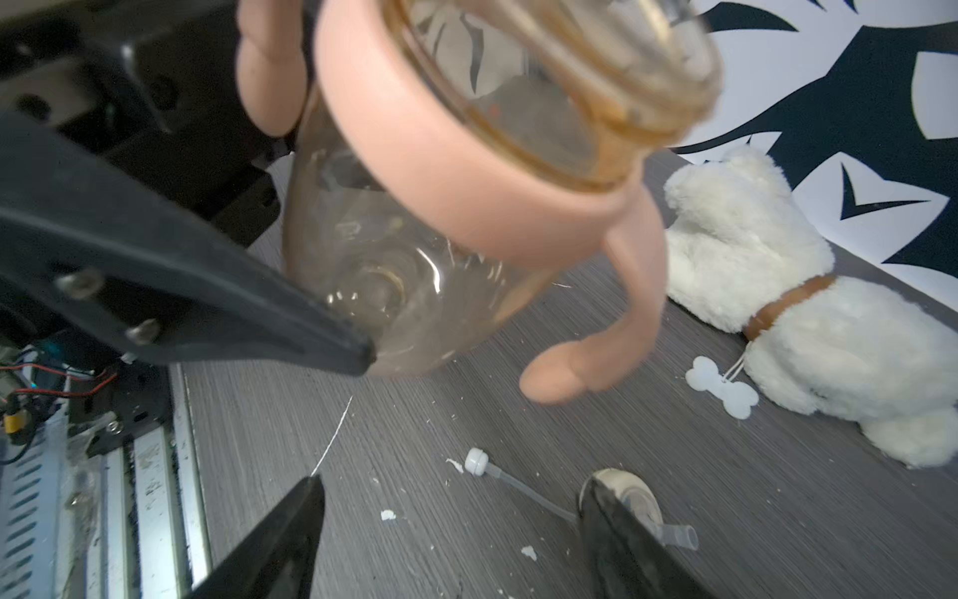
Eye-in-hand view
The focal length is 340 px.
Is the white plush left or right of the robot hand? right
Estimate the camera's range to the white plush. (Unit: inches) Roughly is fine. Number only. 9
